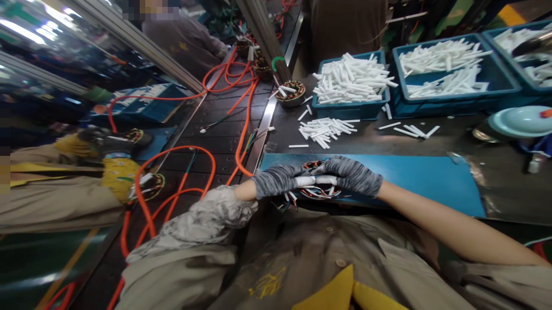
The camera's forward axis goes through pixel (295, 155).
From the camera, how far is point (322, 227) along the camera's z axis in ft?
1.113

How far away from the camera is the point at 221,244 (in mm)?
271

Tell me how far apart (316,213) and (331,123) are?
408mm

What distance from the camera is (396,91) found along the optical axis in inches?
15.69

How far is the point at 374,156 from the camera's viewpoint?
362 millimetres

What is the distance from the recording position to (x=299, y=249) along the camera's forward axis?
0.239 meters

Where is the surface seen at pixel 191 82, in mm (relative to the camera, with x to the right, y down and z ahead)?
(-570, -531, 738)

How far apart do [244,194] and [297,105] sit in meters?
0.473

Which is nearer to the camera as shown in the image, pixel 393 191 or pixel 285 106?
pixel 393 191

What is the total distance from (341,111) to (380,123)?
13.0 cm

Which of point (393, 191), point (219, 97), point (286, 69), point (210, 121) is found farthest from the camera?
point (219, 97)

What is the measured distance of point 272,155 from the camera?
1.459 feet

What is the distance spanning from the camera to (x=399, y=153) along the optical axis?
0.355m

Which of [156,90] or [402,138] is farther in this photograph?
[156,90]

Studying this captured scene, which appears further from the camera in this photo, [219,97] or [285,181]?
[219,97]

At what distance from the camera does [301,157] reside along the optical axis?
1.365 ft

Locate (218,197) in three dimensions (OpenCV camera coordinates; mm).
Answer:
(-121, 88, 213)

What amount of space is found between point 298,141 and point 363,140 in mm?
196

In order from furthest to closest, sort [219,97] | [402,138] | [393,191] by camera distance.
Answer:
[219,97] > [402,138] > [393,191]

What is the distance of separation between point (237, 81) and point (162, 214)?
835mm

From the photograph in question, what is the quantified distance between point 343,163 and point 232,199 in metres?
0.210

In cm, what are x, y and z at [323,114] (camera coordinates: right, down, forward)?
(9.0, -17.0, 42.4)

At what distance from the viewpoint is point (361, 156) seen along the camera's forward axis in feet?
1.209
